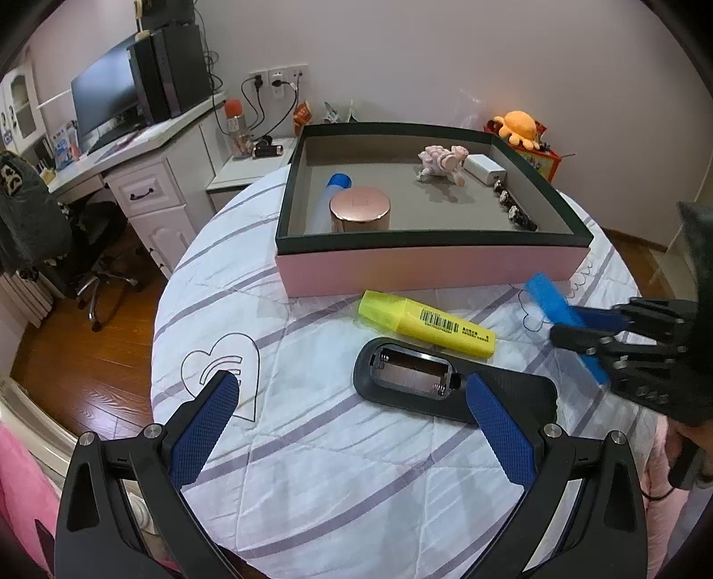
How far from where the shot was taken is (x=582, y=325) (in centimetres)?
15.2

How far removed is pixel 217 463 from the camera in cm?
13.3

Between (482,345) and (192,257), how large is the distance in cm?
27.2

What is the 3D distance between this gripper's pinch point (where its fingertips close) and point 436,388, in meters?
0.063

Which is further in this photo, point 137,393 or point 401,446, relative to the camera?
point 137,393

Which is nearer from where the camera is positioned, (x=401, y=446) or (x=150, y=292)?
(x=401, y=446)

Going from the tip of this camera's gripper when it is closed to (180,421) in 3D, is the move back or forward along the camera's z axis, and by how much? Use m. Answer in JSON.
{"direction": "back", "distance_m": 0.059}

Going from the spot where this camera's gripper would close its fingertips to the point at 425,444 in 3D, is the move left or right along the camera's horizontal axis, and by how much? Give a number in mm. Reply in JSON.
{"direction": "right", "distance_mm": 46}

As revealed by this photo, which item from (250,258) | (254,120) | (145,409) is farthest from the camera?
(254,120)

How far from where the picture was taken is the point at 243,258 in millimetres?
236

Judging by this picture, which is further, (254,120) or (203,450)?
(254,120)

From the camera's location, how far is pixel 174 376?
167mm

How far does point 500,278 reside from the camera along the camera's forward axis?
0.693 feet

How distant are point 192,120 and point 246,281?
869 mm

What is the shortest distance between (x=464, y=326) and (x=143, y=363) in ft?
4.012

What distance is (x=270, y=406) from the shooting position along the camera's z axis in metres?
0.158

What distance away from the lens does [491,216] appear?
0.888 ft

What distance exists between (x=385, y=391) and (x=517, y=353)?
0.357 ft

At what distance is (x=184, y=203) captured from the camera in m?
0.744

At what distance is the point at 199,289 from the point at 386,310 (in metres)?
0.160

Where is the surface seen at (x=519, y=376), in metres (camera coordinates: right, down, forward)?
(0.117, 0.057, 0.157)

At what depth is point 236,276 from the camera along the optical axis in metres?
0.224

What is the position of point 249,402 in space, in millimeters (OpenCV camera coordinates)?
(-65, 71, 159)

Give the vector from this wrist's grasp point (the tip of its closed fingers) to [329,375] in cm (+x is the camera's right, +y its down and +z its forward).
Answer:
(-1.3, 1.9, 4.1)

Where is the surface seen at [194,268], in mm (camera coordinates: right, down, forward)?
(-148, -23, 233)

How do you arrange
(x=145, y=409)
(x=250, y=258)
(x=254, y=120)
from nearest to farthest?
(x=250, y=258)
(x=145, y=409)
(x=254, y=120)

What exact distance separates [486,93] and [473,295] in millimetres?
1165
